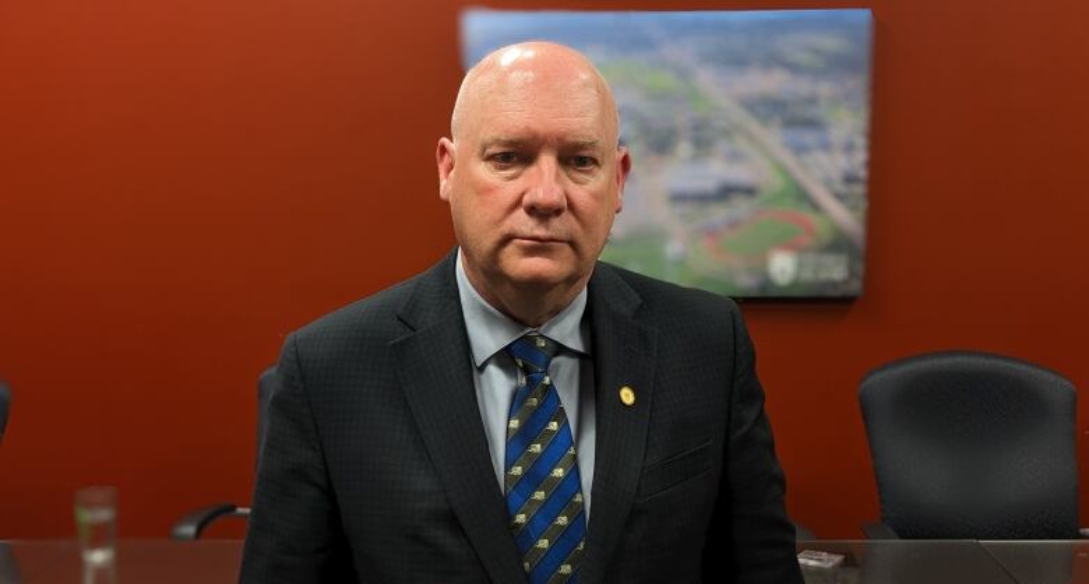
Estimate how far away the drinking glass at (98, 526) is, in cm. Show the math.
Edges: (95, 486), (95, 565)
Real size ≈ 14.3 cm
Size in the image = 565 - 486 = 79 px
Focal length ≈ 1140 px
Distance = focal length * real size / size in the image = 1140 * 14.3 / 79 = 206.4 cm
